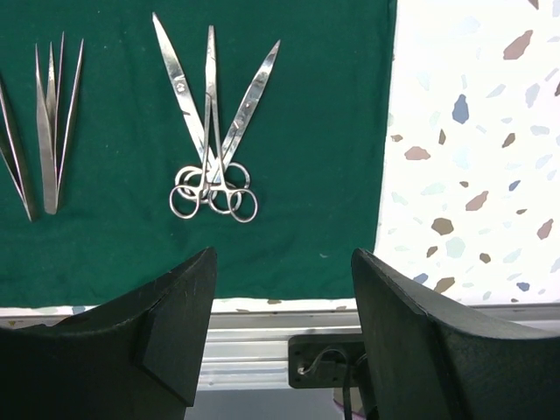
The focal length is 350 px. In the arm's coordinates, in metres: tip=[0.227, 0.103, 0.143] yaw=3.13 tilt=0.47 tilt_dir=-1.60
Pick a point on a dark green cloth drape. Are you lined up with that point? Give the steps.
Dark green cloth drape: at (310, 150)
Going straight down, the gripper lands at: (284, 170)
Gap right in the picture: about 0.021 m
Gap up in the picture: about 0.016 m
Picture right, in the arm's axes = (cos(yaw), sin(yaw)) = (cos(3.13), sin(3.13)) = (-1.000, 0.012)
Picture up, in the arm's axes = (-sin(yaw), cos(yaw)) = (-0.012, -1.000)
Move = gap right * picture right + gap up * picture up = 0.021 * (-1.000, 0.012) + 0.016 * (-0.012, -1.000) = (-0.021, -0.016) m
Target = tip + move = (0.227, 0.103) + (-0.021, -0.016) = (0.206, 0.087) m
Distance to move = sqrt((-0.021)^2 + (-0.016)^2) = 0.026 m
Lined up (within 0.02 m)? 0.026 >= 0.02, so no
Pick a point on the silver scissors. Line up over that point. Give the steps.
Silver scissors: at (214, 168)
Going straight down, the gripper lands at: (284, 170)
Gap right in the picture: about -0.053 m
Gap up in the picture: about 0.002 m
Picture right, in the arm's axes = (cos(yaw), sin(yaw)) = (cos(3.13), sin(3.13)) = (-1.000, 0.012)
Picture up, in the arm's axes = (-sin(yaw), cos(yaw)) = (-0.012, -1.000)
Move = gap right * picture right + gap up * picture up = -0.053 * (-1.000, 0.012) + 0.002 * (-0.012, -1.000) = (0.053, -0.003) m
Target = tip + move = (0.227, 0.103) + (0.053, -0.003) = (0.280, 0.100) m
Distance to move = sqrt(0.053^2 + (-0.003)^2) = 0.053 m
Lined up before the move (within 0.02 m)? 0.053 >= 0.02, so no
